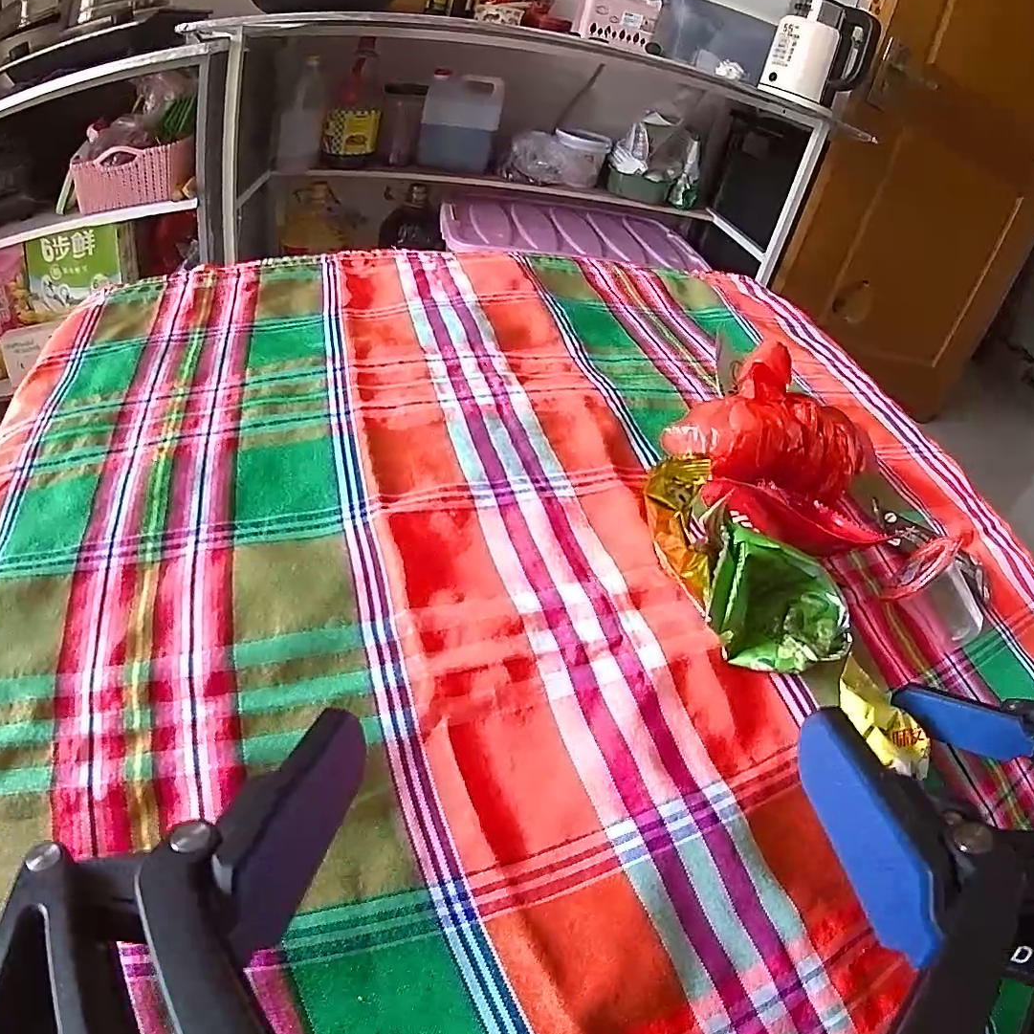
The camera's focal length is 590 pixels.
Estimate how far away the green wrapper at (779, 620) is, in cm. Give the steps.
Real size ≈ 4.1 cm
Edges: (770, 671), (792, 548)
Apparent size = √((792 − 770)² + (671 − 548)²) = 125 px
Depth = focal length × real size / apparent size = 590 × 4.1 / 125 = 19.4 cm
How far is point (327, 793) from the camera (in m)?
0.09
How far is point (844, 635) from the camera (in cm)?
18.9
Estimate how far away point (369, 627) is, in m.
0.17
